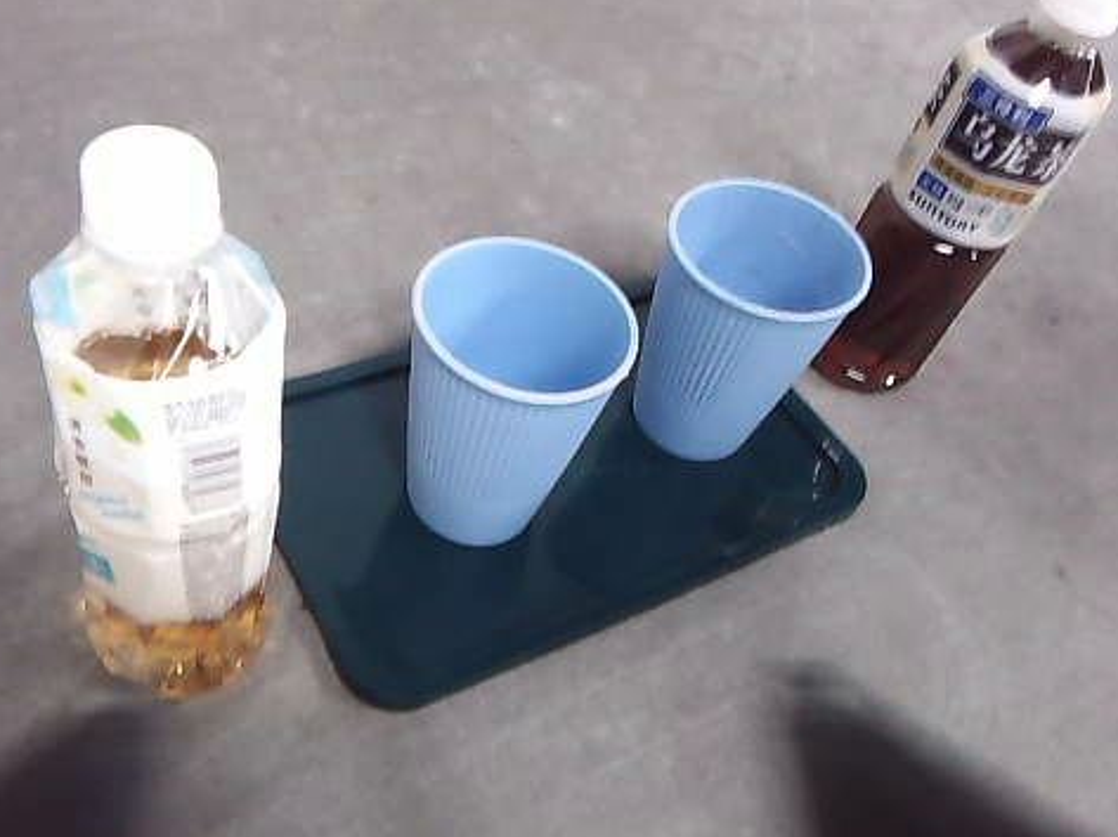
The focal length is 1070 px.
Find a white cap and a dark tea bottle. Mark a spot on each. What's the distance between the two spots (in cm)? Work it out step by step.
White cap: pixel (152, 209), depth ≈ 24.9 cm
Dark tea bottle: pixel (1024, 91), depth ≈ 41.1 cm
Difference in the image plane ≈ 29.5 cm
Depth difference = 41.1 - 24.9 = 16.2 cm
Straight-line distance = √(difference in the image plane² + depth difference²) = √(29.5² + 16.2²) = 33.7 cm
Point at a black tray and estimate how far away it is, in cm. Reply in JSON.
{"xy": [424, 615], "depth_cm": 42.2}
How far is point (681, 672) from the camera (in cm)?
43.0
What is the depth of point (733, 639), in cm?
44.5
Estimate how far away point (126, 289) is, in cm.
26.5
